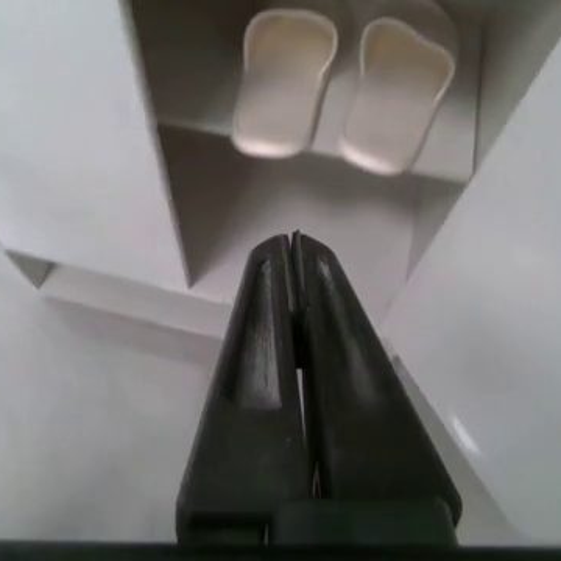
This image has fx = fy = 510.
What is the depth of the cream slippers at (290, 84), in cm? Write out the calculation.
Actual span ≈ 8.4 cm
Edges: (243, 78), (324, 89)
Span in pixels = √((324 − 243)² + (89 − 78)²) = 82 px
Depth = focal length × actual span ÷ span in pixels = 510 × 8.4 ÷ 82 = 52.2 cm
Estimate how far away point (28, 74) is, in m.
0.415
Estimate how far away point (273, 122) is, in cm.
50.3
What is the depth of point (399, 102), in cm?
52.2
